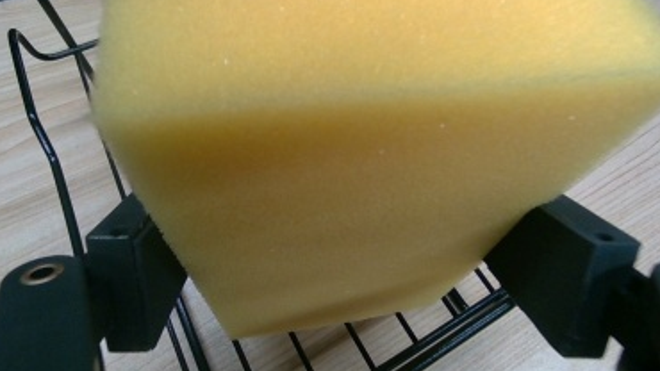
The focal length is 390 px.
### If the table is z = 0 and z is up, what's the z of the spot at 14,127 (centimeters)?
0.0

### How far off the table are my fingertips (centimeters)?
7.2

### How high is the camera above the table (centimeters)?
17.4

